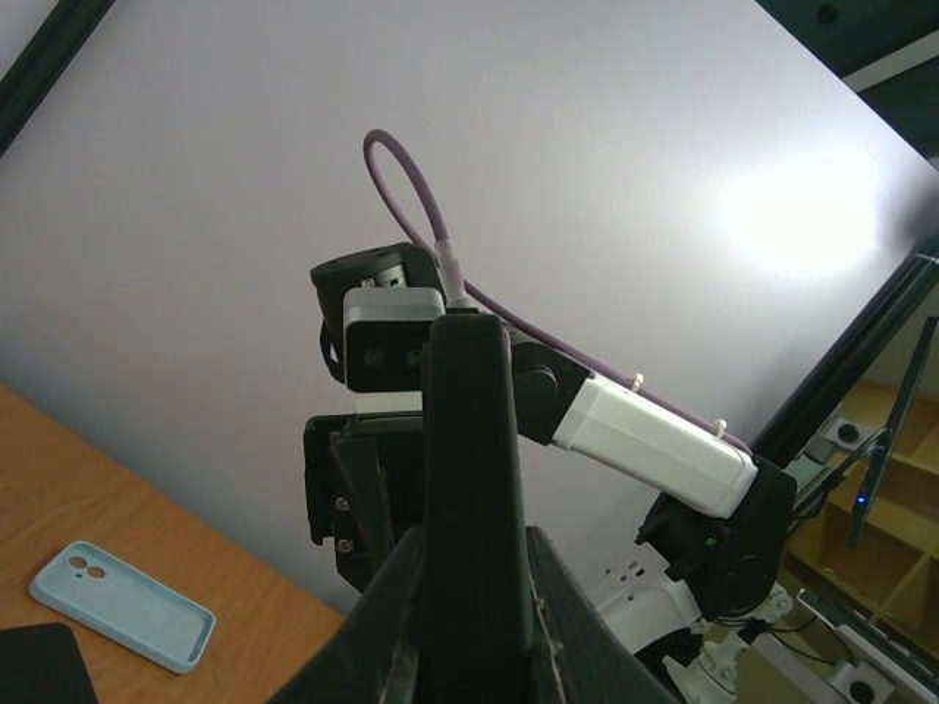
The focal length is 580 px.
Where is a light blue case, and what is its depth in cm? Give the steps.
Position in the image: (90, 585)
Opposite edges: (49, 564), (205, 646)
Apparent size = sqrt((205 - 49)^2 + (646 - 564)^2) = 176 px
True size ≈ 15.1 cm
Depth = focal length * true size / apparent size = 580 * 15.1 / 176 = 49.8 cm
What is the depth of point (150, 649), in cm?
47.7
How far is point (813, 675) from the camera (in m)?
0.681
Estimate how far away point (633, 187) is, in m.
0.728
